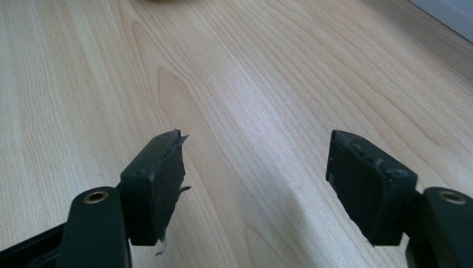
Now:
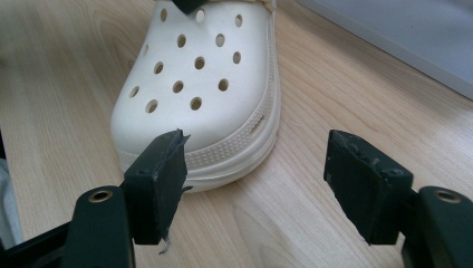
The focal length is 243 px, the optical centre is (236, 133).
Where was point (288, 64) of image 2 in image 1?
[330, 42]
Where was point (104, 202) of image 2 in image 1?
on the gripper
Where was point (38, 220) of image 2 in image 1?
[13, 214]
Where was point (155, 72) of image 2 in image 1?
moved
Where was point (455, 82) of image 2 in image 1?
out of view
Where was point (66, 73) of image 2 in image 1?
[58, 31]
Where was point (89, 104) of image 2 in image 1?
[83, 74]
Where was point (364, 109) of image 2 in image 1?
[423, 113]
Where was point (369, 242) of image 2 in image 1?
on the gripper
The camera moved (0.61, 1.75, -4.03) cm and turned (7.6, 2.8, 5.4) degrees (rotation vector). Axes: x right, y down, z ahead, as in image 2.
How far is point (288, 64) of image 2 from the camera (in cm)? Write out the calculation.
In image 1: (330, 42)
Lens distortion: small
Corrected for the turn = (330, 42) rotated by (-7.6, -2.8, -5.4) degrees = (306, 71)
Shift in x = 306 - 288 = 18 px
Pixels from centre = 306 - 236 = 70 px
Depth = (focal length * move right - pixels from centre * move ahead) / shift = (243 * 0.61 - 70 * (-4.03)) / 18 = (148.23 - (-282.1)) / 18 = 430.33 / 18 = 23.9 cm
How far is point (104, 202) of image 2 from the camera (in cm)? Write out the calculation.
In image 1: it moves with the camera, so can't triangulate
Estimated depth: about 6.4 cm
